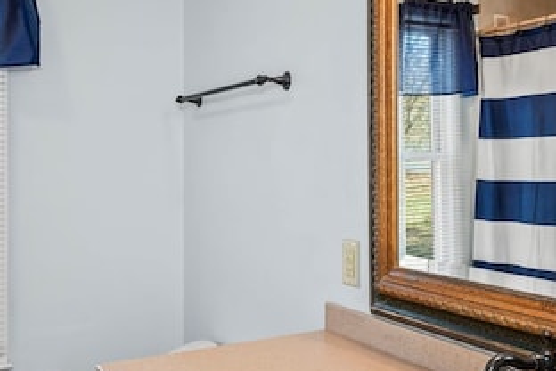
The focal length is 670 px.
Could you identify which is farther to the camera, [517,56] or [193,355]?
[193,355]

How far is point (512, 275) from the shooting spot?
1271 mm

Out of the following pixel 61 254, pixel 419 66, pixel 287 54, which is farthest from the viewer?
pixel 61 254

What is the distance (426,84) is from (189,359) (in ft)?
2.68

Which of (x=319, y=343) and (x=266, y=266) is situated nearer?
(x=319, y=343)

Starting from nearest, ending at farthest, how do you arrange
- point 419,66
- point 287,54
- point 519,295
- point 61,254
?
point 519,295, point 419,66, point 287,54, point 61,254

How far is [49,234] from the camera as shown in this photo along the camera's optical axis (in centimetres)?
246

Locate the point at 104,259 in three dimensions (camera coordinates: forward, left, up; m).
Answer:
(2.57, 0.65, -0.28)

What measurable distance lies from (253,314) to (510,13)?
1.30 metres

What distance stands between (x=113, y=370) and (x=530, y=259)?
90 cm

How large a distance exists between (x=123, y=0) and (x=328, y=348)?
1.63 meters

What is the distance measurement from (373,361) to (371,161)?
0.48 meters

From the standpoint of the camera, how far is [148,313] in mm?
2643

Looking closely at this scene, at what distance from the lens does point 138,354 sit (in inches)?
103

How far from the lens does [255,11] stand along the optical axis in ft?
7.16

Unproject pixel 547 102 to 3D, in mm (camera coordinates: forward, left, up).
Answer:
(1207, -493, 151)

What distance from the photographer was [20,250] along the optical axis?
241 cm

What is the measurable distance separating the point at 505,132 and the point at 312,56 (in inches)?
29.1

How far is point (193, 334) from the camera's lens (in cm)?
262

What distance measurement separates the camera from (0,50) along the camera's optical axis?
2277 mm

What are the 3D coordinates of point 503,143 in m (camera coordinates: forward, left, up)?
(1.31, -0.44, 0.08)

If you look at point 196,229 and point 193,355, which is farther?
point 196,229

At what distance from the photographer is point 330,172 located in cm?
182
